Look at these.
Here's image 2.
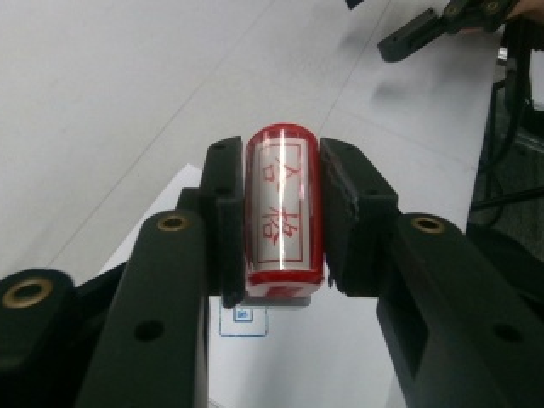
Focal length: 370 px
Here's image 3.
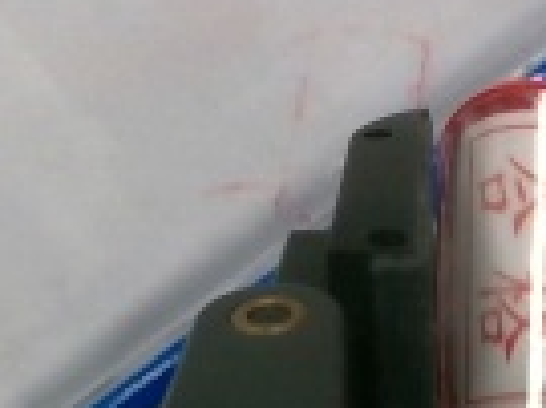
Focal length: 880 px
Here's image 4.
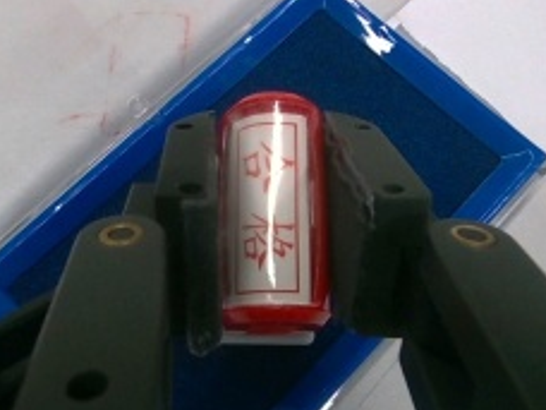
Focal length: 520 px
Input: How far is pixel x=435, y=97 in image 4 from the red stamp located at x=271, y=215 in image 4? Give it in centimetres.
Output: ~7.0 cm
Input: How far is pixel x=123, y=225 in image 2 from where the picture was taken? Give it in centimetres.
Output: I'd estimate 20.0 cm.
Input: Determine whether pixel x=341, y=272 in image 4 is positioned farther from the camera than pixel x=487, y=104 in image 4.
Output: No.
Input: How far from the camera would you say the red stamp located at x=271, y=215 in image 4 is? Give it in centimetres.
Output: Maybe 10.2 cm.
